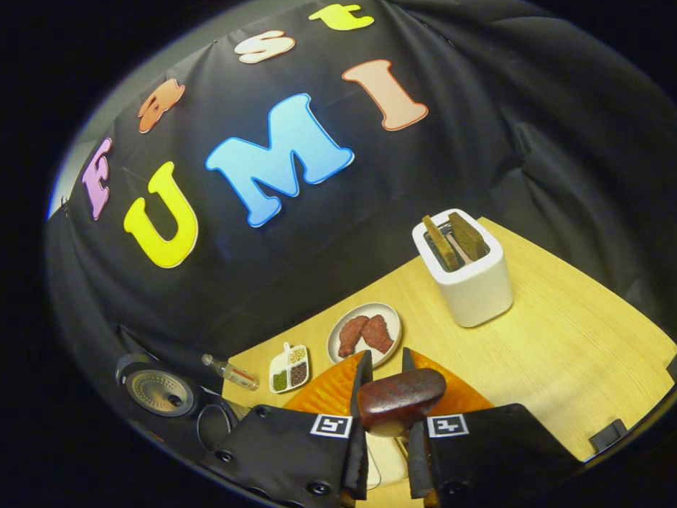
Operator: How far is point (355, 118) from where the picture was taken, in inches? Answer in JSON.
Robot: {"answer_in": 21.5}
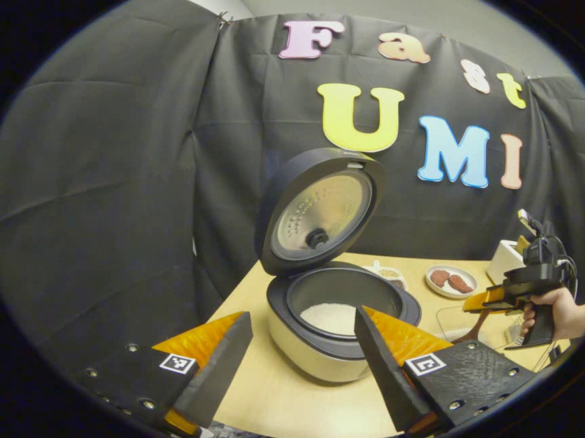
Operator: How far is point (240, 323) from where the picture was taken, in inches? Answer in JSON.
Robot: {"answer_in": 4.8}
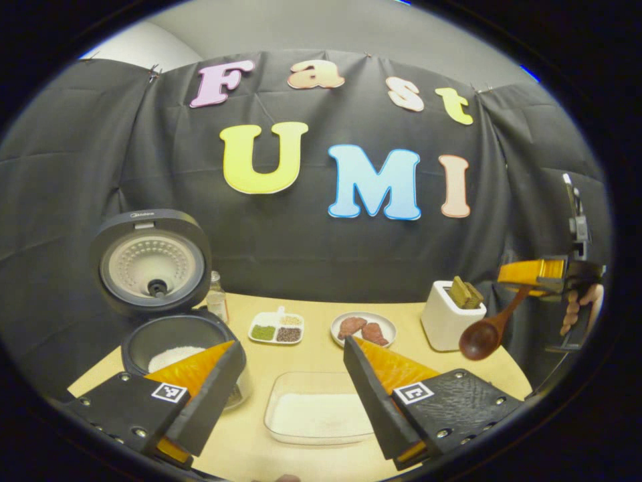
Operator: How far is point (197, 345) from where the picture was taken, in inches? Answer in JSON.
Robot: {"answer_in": 16.0}
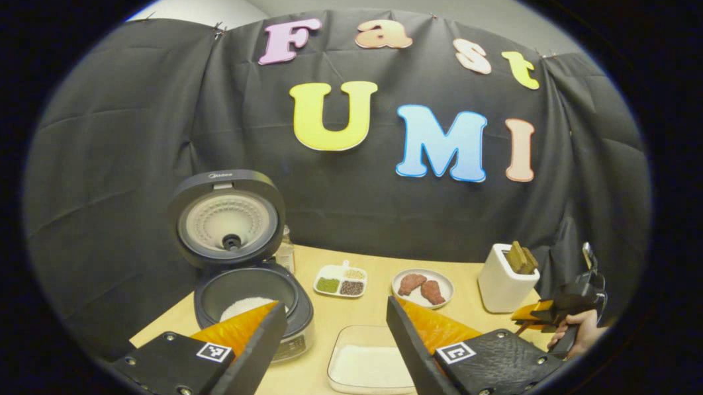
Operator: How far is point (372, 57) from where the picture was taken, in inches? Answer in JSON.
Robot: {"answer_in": 28.6}
